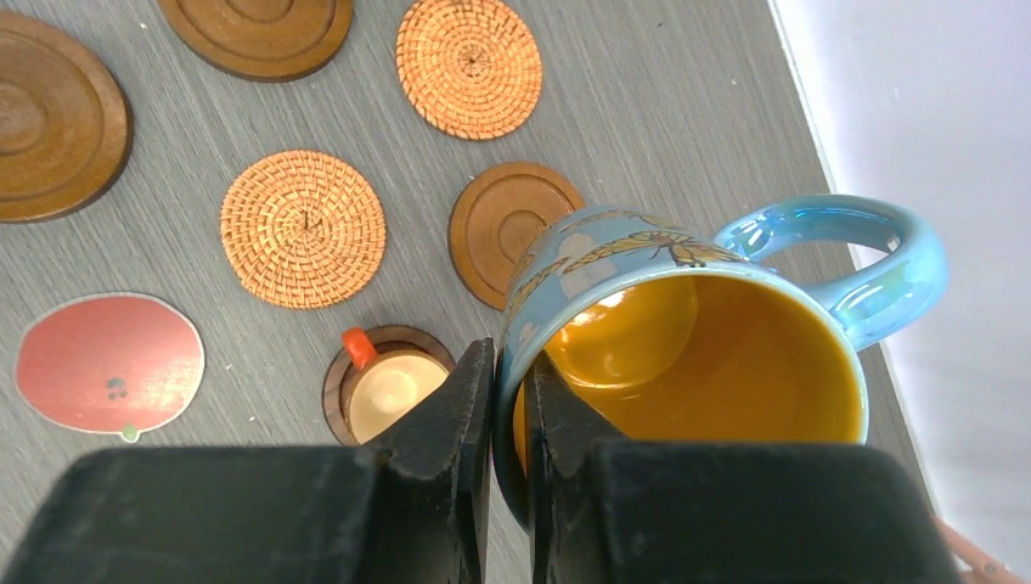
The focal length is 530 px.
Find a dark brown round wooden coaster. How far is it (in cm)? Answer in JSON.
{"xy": [520, 195], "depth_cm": 37.8}
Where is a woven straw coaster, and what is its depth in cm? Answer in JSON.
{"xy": [302, 212], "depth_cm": 32.8}
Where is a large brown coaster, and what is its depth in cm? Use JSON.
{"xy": [66, 128], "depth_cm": 28.1}
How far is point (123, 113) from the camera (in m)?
0.289
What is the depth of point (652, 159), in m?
0.430
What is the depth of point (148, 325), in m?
0.300
